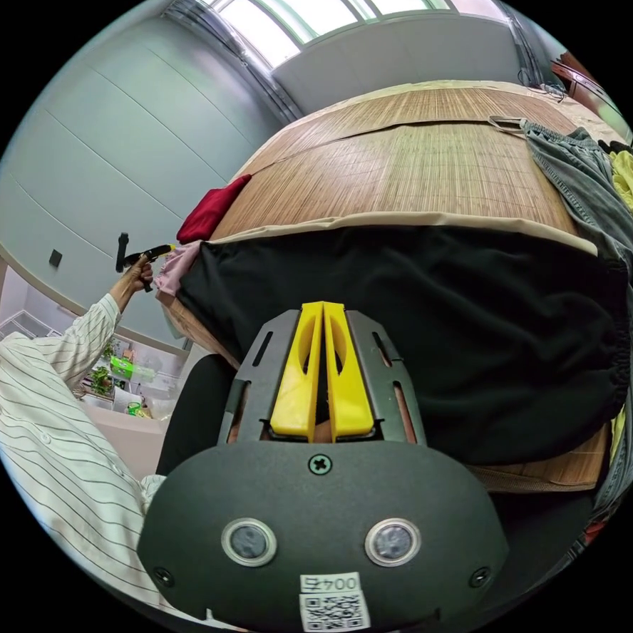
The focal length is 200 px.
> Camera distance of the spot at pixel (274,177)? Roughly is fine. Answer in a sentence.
The z-distance from the camera to the spot at pixel (274,177) is 0.65 m.
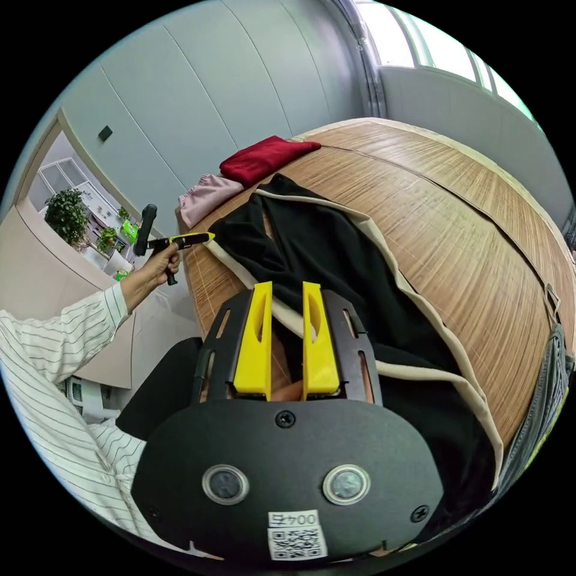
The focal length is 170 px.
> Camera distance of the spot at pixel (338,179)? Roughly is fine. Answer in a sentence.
The z-distance from the camera to the spot at pixel (338,179) is 0.44 m.
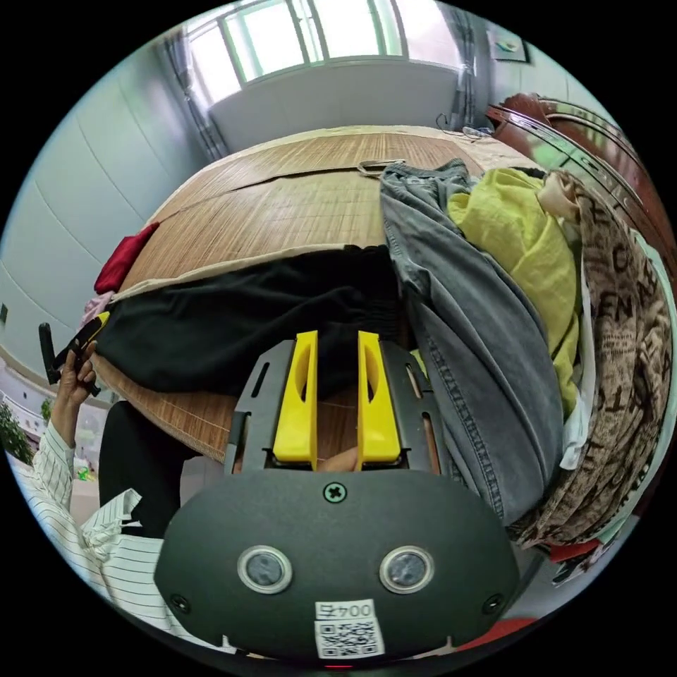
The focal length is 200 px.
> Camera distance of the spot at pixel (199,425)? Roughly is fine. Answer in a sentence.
The z-distance from the camera to the spot at pixel (199,425) is 0.25 m.
